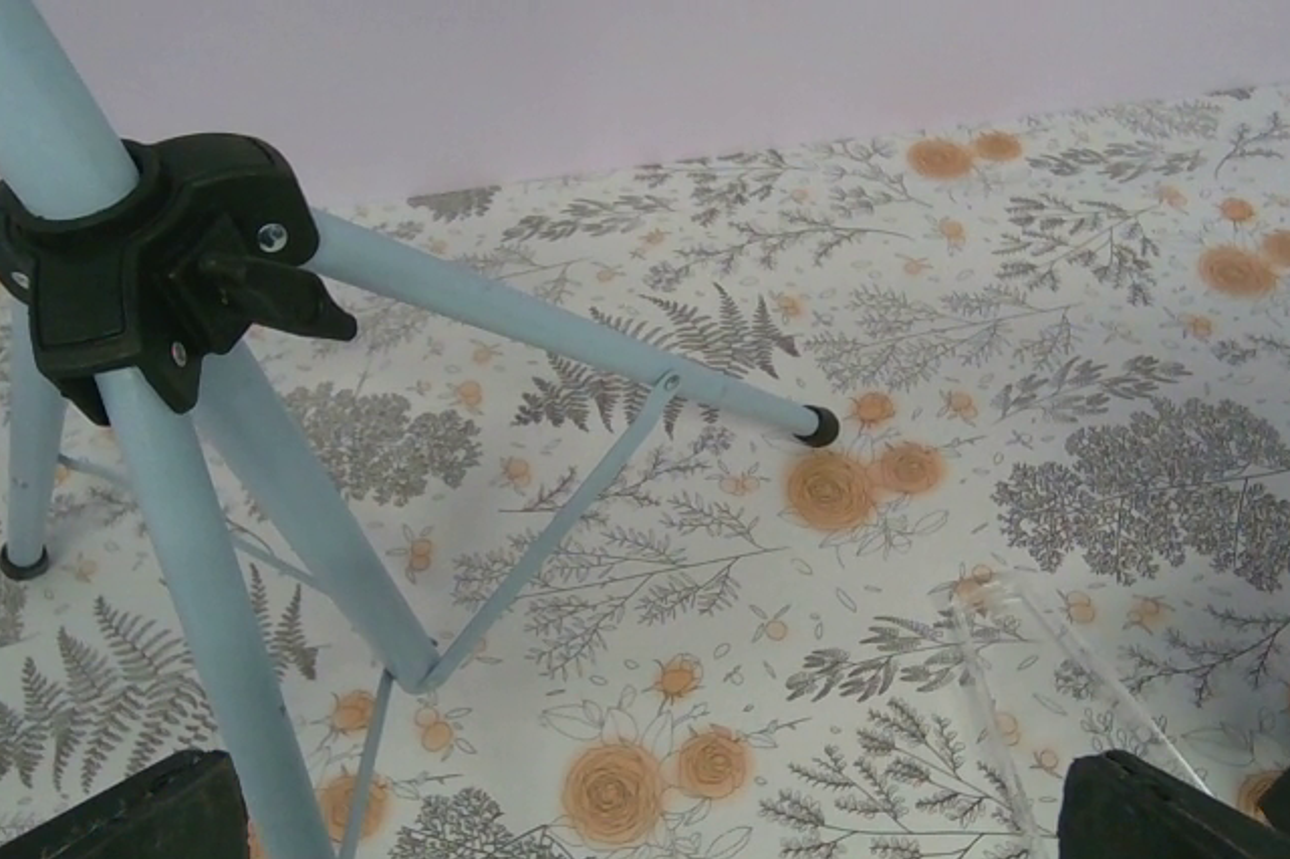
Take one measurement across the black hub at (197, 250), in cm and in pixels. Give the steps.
True size ≈ 5.4 cm
Edges: (31, 324), (308, 202)
Size in pixels = √((308 - 31)² + (324 - 202)²) = 303 px
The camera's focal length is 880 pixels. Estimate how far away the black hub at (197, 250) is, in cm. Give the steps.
Distance from the camera = focal length × true size / size in pixels = 880 × 5.4 / 303 = 15.7 cm
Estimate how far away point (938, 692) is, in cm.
36.2
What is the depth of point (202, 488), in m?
0.163
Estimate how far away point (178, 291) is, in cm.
15.2
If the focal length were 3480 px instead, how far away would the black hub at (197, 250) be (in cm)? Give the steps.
Distance from the camera = focal length × true size / size in pixels = 3480 × 5.4 / 303 = 62.0 cm
